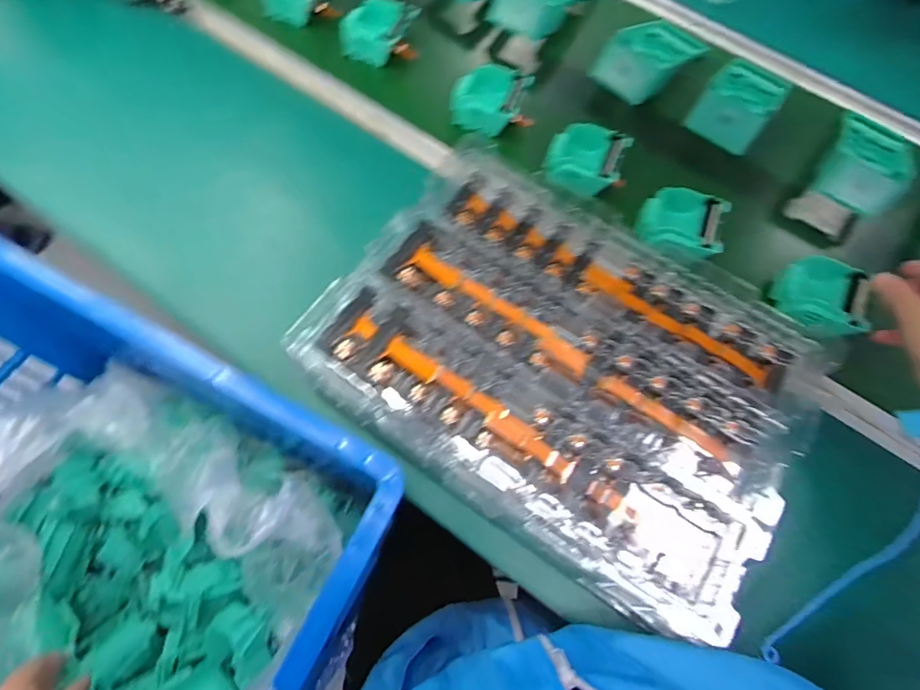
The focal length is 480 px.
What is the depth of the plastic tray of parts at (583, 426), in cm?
41.7
